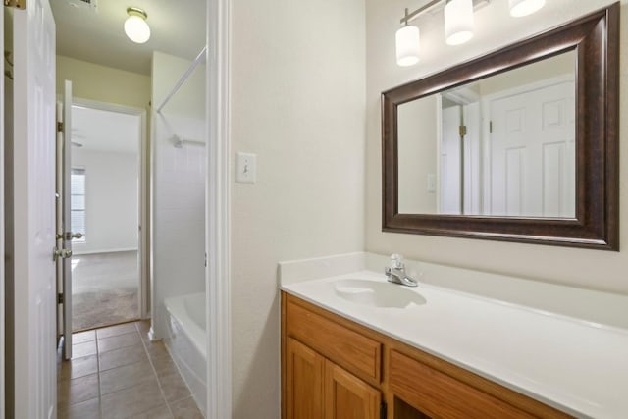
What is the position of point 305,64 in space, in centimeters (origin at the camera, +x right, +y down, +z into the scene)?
(-4, -70, 139)

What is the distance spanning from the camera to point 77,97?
269 cm

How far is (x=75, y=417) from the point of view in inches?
62.5

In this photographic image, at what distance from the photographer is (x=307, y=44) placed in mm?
1394

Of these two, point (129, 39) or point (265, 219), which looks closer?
point (265, 219)

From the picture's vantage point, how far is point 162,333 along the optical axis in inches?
96.3

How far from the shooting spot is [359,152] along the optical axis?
5.30ft

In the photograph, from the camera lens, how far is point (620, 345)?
0.76m

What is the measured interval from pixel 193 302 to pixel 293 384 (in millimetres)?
1587

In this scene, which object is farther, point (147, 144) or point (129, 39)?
point (147, 144)

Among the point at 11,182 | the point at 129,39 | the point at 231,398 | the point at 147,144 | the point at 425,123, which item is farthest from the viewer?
the point at 147,144

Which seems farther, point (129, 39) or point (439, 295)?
point (129, 39)

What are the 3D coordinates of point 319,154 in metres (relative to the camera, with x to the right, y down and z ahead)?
(0.03, -0.27, 1.44)

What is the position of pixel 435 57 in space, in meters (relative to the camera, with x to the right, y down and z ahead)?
(0.55, -0.69, 1.32)

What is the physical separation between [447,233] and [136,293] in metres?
3.86

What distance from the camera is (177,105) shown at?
2514mm

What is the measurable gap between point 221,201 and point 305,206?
1.33ft

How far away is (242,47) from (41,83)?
0.83 meters

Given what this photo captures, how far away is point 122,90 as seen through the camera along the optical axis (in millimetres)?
2910

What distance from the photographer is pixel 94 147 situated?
646 cm

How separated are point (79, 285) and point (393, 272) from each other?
15.2 feet

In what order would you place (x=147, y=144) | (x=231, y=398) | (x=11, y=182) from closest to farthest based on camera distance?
(x=11, y=182) → (x=231, y=398) → (x=147, y=144)

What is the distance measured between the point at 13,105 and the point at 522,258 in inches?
72.3
